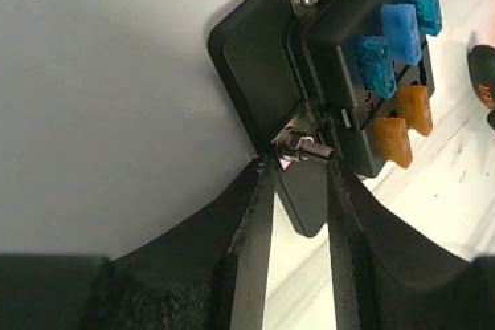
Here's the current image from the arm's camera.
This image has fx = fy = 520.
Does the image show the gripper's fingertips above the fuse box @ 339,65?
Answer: no
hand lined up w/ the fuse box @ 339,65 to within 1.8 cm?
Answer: no
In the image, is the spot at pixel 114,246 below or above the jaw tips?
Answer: below
